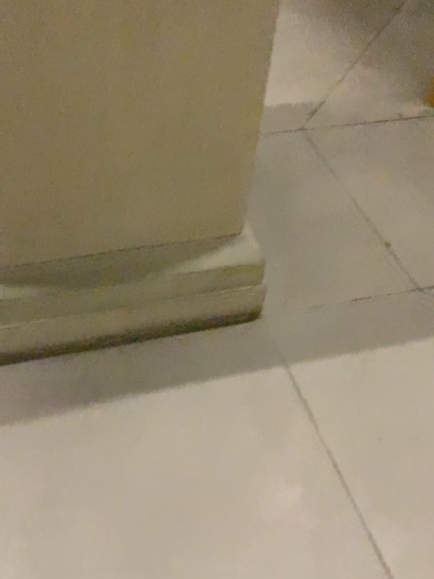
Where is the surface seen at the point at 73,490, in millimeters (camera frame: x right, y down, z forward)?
(-299, 418, 1529)

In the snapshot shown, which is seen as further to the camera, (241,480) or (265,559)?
(241,480)

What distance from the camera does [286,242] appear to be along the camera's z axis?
216 centimetres

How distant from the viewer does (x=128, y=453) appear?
161 centimetres

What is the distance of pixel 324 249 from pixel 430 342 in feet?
1.37

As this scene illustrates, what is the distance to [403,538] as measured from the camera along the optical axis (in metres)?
1.53

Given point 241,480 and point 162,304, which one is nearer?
point 241,480

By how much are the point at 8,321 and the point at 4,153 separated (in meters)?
0.43

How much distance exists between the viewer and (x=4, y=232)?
1561 mm

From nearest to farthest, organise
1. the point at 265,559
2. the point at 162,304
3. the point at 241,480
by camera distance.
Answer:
the point at 265,559 < the point at 241,480 < the point at 162,304

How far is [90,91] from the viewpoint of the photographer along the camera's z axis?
139 centimetres

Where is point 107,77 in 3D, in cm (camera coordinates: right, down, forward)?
(-21, -41, 139)

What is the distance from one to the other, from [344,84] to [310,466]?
1804 mm

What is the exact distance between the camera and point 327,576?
1452 mm

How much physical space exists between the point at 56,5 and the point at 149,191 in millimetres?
472

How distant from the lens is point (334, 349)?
6.20 ft

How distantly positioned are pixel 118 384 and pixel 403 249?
98cm

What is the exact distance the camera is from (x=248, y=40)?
1.43m

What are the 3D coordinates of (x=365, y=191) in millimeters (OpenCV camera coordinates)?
(488, -322, 2400)

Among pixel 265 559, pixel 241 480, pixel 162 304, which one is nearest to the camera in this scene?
pixel 265 559

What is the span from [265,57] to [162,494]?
3.04ft

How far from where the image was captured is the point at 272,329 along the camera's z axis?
1.91 meters
